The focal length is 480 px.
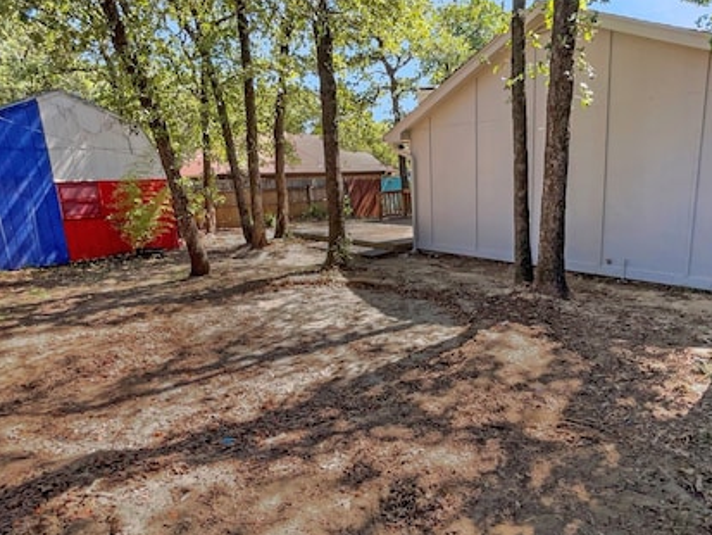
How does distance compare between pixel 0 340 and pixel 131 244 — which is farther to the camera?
pixel 131 244

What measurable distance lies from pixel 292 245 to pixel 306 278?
441 cm

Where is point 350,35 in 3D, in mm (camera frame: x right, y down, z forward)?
(-30, -4207, 8775)

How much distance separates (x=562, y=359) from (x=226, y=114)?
8.96m

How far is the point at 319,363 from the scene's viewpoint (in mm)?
4534

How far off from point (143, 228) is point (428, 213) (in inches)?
251

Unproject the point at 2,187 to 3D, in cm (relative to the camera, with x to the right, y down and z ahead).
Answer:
(-681, -156, 1030)

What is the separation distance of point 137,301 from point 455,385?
5.51m

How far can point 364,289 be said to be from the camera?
747cm

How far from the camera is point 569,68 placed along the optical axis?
5393mm

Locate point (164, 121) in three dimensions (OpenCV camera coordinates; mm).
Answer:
(-2848, -2220, 7721)

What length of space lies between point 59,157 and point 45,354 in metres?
7.14

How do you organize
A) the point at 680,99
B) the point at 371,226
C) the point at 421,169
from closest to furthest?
the point at 680,99, the point at 421,169, the point at 371,226

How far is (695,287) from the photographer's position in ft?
21.6

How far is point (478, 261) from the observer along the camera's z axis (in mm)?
9723

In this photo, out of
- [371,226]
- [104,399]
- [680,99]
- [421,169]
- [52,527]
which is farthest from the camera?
[371,226]

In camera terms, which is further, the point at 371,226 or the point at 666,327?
the point at 371,226

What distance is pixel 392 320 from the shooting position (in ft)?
18.8

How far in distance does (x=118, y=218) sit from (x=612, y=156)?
10.4m

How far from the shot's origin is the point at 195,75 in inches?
336

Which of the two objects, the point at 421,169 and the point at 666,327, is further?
the point at 421,169

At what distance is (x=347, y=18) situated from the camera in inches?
331

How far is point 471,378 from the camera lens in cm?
384
